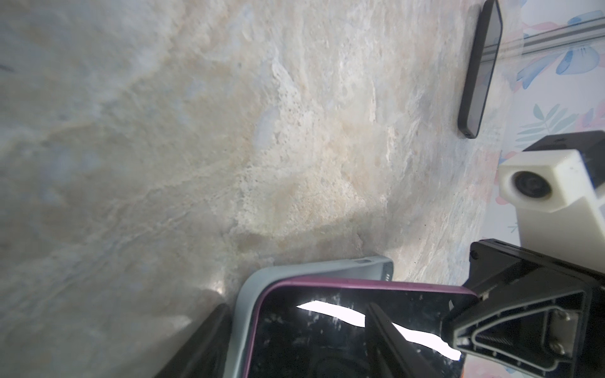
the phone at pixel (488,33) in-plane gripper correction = 24.2 cm right and 13.7 cm up
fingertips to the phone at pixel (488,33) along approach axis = 25.4 cm
